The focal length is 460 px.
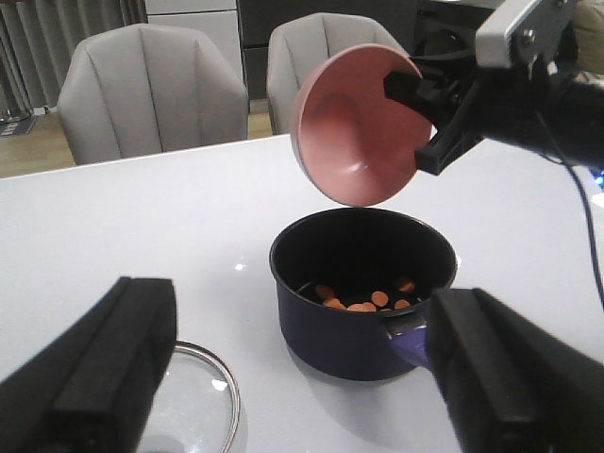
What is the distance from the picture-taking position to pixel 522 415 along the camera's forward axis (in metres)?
0.077

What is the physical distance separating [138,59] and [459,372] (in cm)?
128.8

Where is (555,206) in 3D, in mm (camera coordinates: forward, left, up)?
(665, -358, 2)

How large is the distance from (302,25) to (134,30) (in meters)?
0.453

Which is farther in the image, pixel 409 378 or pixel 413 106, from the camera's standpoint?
pixel 409 378

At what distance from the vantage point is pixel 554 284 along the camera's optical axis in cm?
51.4

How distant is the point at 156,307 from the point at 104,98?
1.210 m

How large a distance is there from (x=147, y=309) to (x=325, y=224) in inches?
15.82

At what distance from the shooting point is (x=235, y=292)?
0.523 m

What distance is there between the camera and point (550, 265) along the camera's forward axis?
1.786 ft

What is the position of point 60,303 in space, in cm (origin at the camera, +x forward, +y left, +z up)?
(52.3, 26.9, -10.7)

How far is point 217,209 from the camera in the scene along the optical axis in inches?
27.47

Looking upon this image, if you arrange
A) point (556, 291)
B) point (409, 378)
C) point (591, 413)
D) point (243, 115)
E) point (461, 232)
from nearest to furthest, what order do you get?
point (591, 413) → point (409, 378) → point (556, 291) → point (461, 232) → point (243, 115)

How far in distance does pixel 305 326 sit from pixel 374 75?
0.223m

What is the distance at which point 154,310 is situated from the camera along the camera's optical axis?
99 millimetres

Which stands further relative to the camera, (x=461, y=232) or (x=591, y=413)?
(x=461, y=232)

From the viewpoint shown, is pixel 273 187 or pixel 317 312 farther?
pixel 273 187

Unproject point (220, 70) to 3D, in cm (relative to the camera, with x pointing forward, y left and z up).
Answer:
(122.6, 21.6, 36.1)

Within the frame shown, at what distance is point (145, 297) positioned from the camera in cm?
10.3

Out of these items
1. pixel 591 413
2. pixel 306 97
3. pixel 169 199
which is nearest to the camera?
pixel 591 413

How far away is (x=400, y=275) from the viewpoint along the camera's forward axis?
50.3cm

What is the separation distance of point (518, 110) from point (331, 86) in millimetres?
152

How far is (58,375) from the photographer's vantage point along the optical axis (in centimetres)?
7.9
